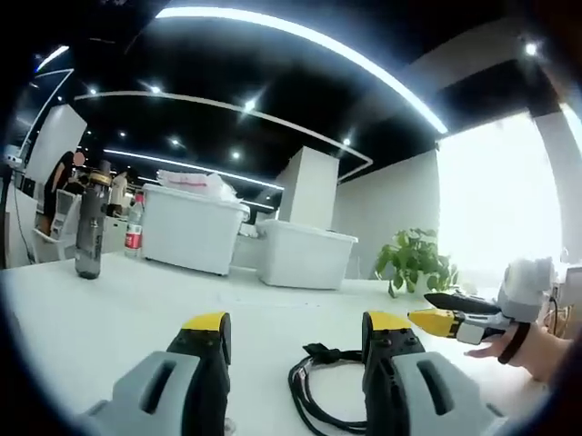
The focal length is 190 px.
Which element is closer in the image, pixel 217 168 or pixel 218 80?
pixel 218 80

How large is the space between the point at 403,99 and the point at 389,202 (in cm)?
175.2

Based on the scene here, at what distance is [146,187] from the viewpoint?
1.768 feet

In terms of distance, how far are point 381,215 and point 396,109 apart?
6.015 ft

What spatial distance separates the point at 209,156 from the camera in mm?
4280

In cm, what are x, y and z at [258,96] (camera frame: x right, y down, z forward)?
(-58.5, -189.6, 243.0)

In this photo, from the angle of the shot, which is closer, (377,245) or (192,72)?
(192,72)

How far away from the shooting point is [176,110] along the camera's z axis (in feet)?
8.757

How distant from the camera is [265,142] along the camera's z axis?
365.1 centimetres

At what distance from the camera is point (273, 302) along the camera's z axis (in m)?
0.490

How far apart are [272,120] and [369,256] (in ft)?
9.299

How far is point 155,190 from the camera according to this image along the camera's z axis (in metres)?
0.548

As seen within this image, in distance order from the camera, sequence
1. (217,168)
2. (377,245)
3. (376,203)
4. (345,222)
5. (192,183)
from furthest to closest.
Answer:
(217,168)
(345,222)
(376,203)
(377,245)
(192,183)

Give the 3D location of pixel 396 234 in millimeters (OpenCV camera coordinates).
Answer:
(492, 66, 856)

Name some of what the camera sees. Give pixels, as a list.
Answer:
- grey bottle (89, 222)

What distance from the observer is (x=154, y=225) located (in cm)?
55.7

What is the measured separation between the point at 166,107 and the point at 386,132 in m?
4.007

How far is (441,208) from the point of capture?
2.035 m
